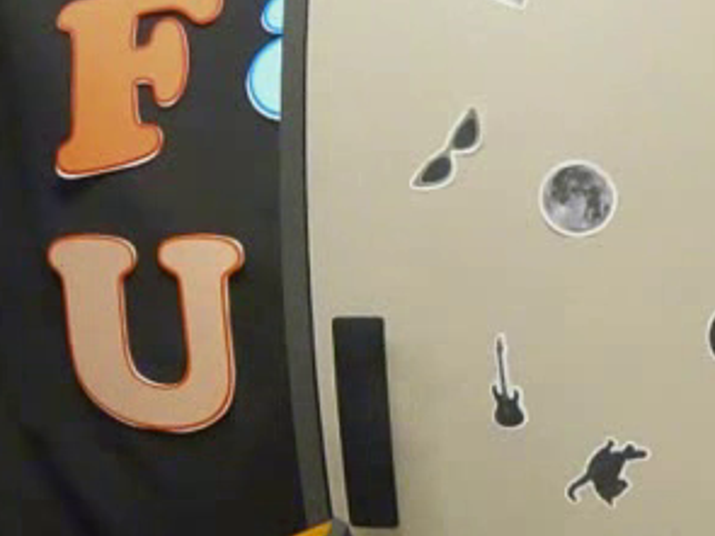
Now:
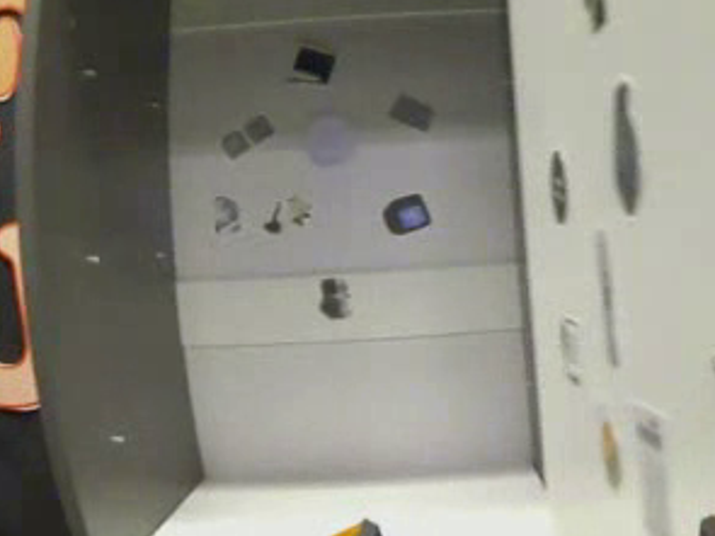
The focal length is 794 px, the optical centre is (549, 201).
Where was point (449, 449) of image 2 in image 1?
hidden
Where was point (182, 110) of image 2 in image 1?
hidden
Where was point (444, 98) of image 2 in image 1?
hidden
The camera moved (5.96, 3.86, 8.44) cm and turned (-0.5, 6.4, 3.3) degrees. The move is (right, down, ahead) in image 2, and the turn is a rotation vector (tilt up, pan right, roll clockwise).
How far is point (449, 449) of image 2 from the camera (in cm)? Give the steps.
Match in image 1: hidden, so can't triangulate
Depth by eye ≈ 76.4 cm
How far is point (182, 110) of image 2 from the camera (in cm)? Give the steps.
Match in image 1: hidden, so can't triangulate
Depth by eye ≈ 75.7 cm
